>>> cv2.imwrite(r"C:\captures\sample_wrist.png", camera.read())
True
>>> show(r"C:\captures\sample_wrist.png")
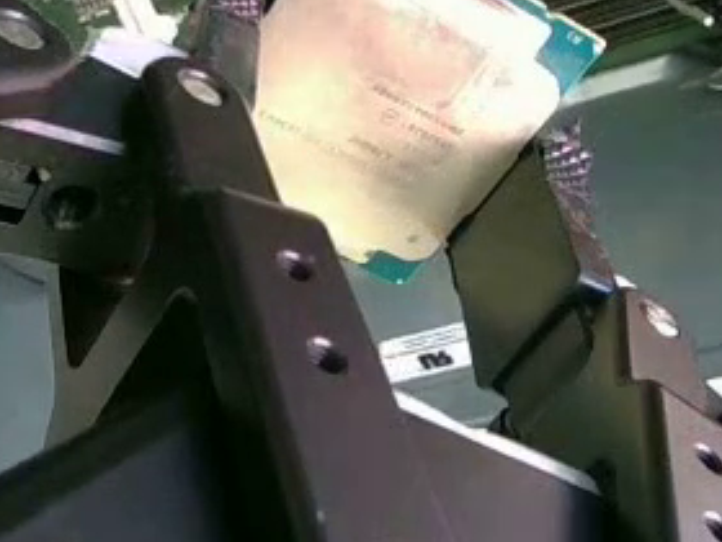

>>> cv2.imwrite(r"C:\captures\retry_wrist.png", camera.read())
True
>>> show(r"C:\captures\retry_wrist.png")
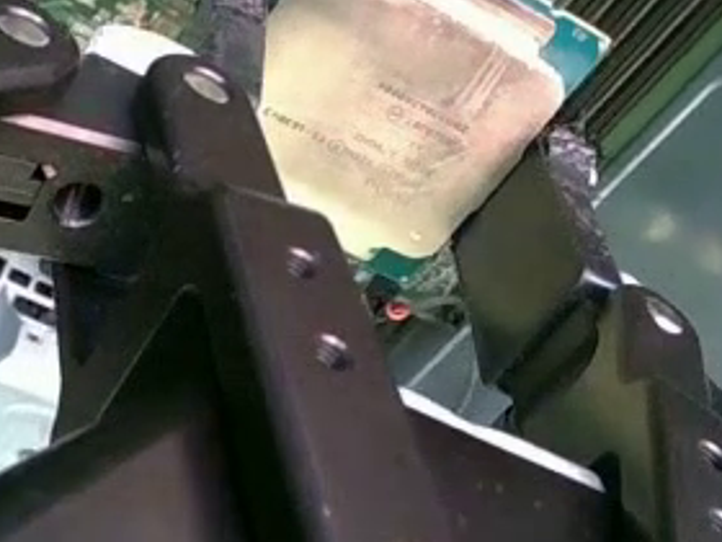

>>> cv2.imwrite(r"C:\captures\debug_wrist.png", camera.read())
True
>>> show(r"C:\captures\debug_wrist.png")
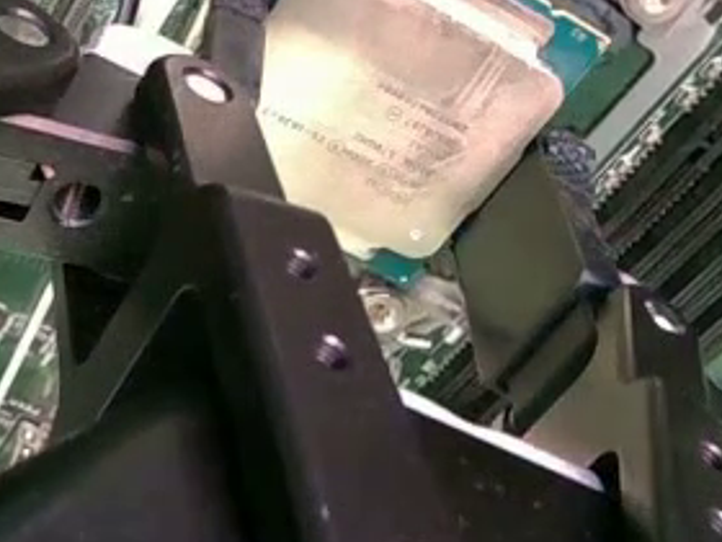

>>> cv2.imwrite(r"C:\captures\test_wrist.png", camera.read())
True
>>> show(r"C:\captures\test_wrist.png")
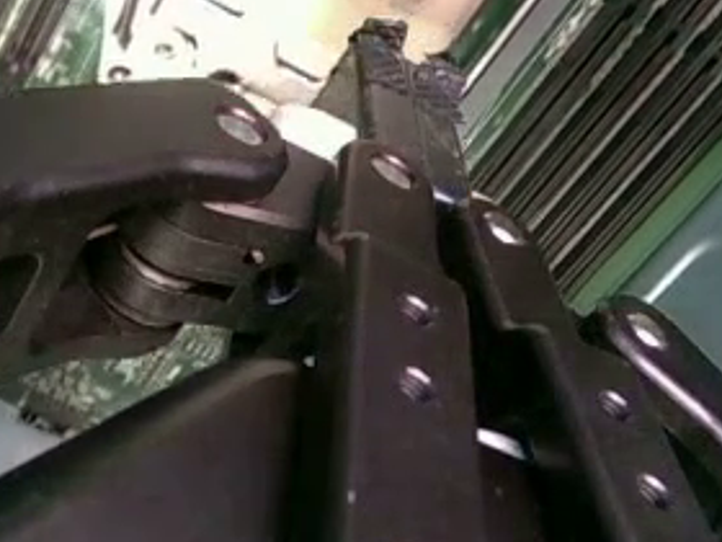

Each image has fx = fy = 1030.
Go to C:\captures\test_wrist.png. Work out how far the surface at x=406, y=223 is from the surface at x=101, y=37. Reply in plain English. It's about 10.7 cm.
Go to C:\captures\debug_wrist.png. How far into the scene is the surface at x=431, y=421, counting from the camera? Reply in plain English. Around 8.8 cm.
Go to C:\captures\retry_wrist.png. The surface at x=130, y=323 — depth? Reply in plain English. It's 9.5 cm away.
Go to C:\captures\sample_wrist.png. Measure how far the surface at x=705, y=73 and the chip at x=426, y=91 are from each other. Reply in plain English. roughly 22.6 cm
